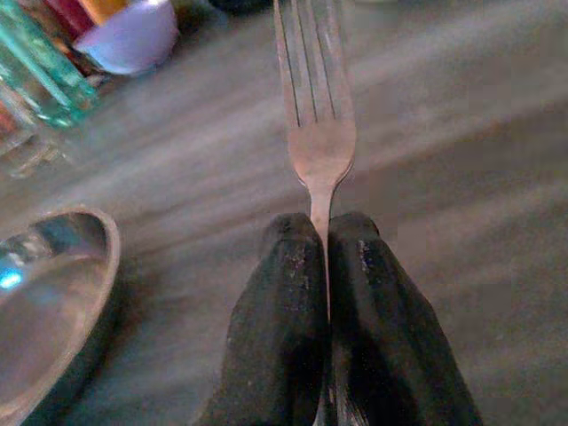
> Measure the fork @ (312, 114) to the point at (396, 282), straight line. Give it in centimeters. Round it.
7 centimeters
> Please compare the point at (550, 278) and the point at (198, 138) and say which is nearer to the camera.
the point at (550, 278)
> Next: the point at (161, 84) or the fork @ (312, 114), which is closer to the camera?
the fork @ (312, 114)
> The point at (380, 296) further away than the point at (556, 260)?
nope
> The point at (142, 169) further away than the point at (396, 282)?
yep
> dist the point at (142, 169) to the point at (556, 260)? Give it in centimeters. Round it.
24 centimeters
